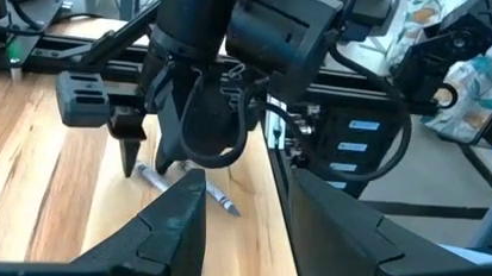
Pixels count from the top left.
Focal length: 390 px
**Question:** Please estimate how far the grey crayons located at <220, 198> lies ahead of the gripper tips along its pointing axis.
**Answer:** Around 0.238 metres.

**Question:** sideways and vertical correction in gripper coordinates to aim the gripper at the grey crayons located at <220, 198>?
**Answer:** 0.007 metres left, then 0.146 metres down.

